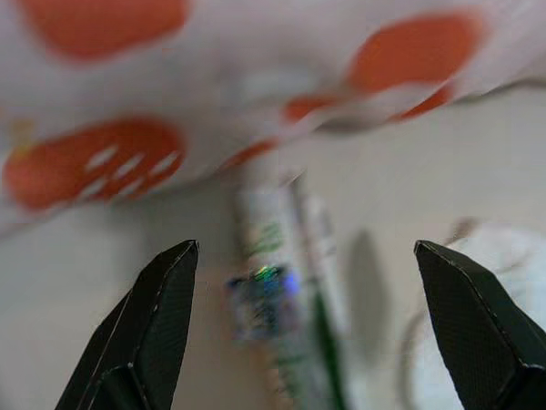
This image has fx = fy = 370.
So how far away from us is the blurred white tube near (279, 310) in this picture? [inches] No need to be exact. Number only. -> 5
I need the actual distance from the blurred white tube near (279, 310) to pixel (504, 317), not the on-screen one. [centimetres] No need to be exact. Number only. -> 7
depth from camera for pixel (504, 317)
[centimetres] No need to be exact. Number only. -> 7
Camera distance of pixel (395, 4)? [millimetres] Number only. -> 84
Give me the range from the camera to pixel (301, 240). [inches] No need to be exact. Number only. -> 5
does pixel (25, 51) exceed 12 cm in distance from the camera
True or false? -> false
